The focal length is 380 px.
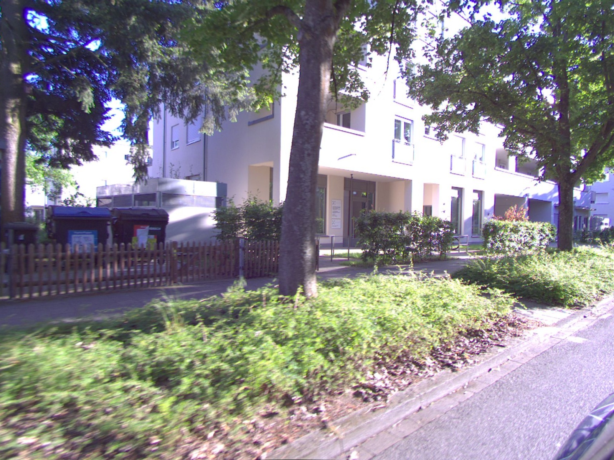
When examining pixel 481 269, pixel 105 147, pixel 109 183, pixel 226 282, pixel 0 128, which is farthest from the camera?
pixel 105 147

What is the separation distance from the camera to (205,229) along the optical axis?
13094 millimetres

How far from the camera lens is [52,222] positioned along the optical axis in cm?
845

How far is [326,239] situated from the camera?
19357mm

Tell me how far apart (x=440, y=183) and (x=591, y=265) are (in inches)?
503

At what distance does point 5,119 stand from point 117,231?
4.95 meters

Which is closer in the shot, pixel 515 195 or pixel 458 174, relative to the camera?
pixel 458 174

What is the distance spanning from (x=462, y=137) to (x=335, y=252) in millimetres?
14326

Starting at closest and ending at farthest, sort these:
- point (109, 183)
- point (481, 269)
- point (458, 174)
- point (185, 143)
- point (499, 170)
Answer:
point (481, 269) < point (109, 183) < point (185, 143) < point (458, 174) < point (499, 170)

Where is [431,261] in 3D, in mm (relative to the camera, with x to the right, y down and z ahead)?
(4259, 1044, 13190)

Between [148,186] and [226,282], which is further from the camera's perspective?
[148,186]

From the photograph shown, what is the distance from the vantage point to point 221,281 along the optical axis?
25.6 feet

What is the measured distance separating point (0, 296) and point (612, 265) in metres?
13.6

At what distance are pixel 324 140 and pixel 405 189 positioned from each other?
55.0 feet

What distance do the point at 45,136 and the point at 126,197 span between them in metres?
6.61

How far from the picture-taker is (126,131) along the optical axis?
10.2 metres

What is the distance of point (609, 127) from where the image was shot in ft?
36.2

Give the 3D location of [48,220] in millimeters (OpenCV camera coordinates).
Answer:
(-5950, -221, 8549)

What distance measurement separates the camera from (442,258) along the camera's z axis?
14.4m

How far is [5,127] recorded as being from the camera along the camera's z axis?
10377 millimetres

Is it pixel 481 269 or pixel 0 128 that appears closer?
pixel 481 269

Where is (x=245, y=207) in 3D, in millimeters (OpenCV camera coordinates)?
(-1476, -524, 9048)

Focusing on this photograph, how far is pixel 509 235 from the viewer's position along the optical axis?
61.3ft
